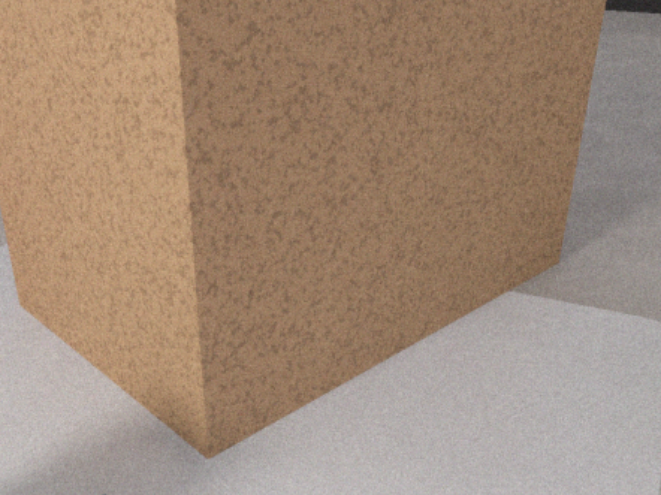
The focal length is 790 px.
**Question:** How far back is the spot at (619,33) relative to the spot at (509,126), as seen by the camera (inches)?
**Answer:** about 31.1 inches

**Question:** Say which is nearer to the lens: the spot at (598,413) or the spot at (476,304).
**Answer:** the spot at (598,413)

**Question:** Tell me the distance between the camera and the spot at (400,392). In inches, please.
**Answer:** about 16.5 inches

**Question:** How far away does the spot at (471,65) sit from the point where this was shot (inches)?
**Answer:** about 16.2 inches

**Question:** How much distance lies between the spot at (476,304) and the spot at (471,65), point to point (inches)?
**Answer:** about 6.0 inches

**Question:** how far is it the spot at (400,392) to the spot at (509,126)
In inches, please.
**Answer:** about 6.3 inches

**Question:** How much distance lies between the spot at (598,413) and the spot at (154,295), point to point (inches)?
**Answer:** about 9.0 inches

